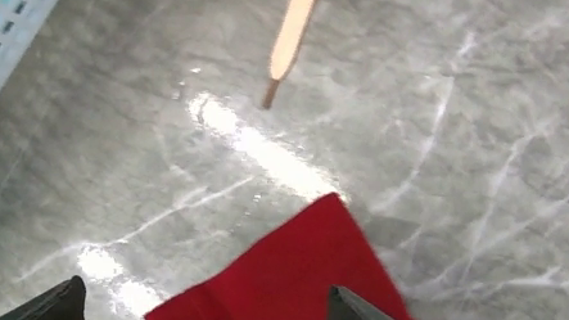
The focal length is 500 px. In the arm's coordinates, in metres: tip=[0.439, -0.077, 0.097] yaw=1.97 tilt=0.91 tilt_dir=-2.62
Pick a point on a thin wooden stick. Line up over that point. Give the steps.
Thin wooden stick: pixel (300, 8)
Spot straight below the gripper: (238, 278)
Error right in the picture ~ 0.026 m
Error up in the picture ~ 0.120 m
Picture right, in the arm's axes = (cos(yaw), sin(yaw)) = (cos(1.97), sin(1.97)) = (-0.389, 0.921)
Picture up, in the arm's axes = (-sin(yaw), cos(yaw)) = (-0.921, -0.389)
Move = error right * picture right + error up * picture up = 0.026 * (-0.389, 0.921) + 0.120 * (-0.921, -0.389) = (-0.121, -0.023) m
New position = tip + move = (0.439, -0.077) + (-0.121, -0.023) = (0.318, -0.100) m
Distance to move = sqrt((-0.121)**2 + (-0.023)**2) = 0.123 m
Already lined up (within 0.02 m)? 0.123 >= 0.02, so no
